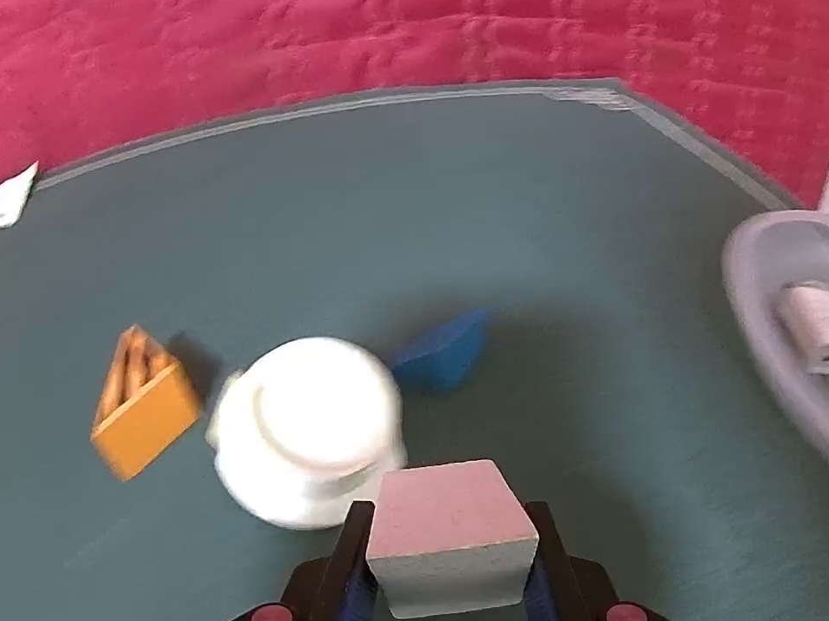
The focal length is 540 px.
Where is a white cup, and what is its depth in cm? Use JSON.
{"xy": [312, 431], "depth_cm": 15.9}
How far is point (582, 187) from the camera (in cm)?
33.7
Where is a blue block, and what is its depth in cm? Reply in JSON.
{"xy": [443, 353], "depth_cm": 20.0}
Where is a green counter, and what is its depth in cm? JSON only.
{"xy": [16, 592], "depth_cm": 13.8}
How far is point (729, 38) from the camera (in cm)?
52.5
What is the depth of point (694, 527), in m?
0.171
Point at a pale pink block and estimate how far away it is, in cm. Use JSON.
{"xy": [447, 536], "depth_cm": 9.8}
